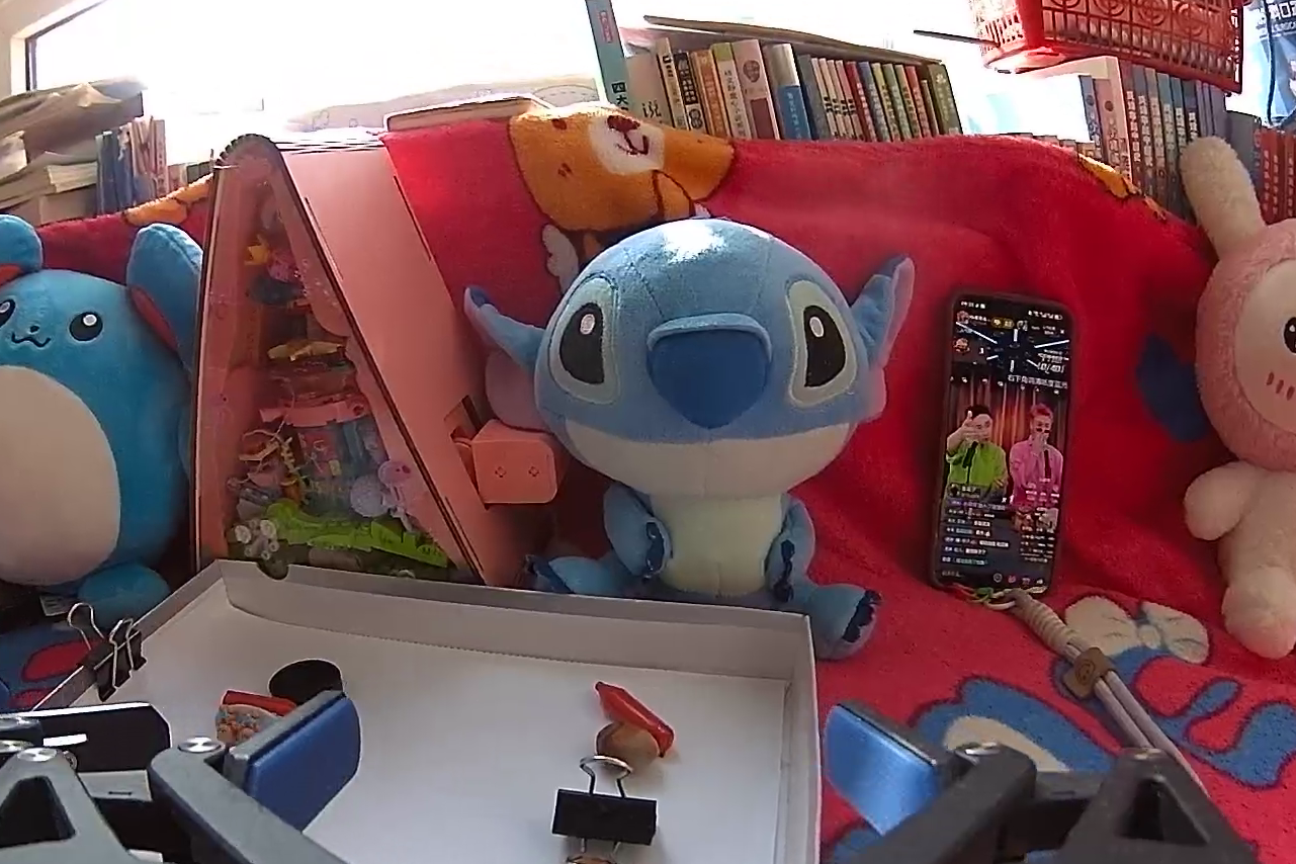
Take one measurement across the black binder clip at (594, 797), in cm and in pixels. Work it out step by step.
Actual span ≈ 3.2 cm
Endpoints: (558, 792), (656, 806)
Span in the image = sqrt((656 - 558)^2 + (806 - 792)^2) = 99 px
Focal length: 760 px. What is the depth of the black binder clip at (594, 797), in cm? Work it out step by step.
Distance = focal length * actual span / span in the image = 760 * 3.2 / 99 = 24.6 cm
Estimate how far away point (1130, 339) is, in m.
0.355
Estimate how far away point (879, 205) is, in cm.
36.7
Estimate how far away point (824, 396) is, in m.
0.296
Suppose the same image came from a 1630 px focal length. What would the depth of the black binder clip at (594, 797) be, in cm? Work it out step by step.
Distance = focal length * actual span / span in the image = 1630 * 3.2 / 99 = 52.7 cm
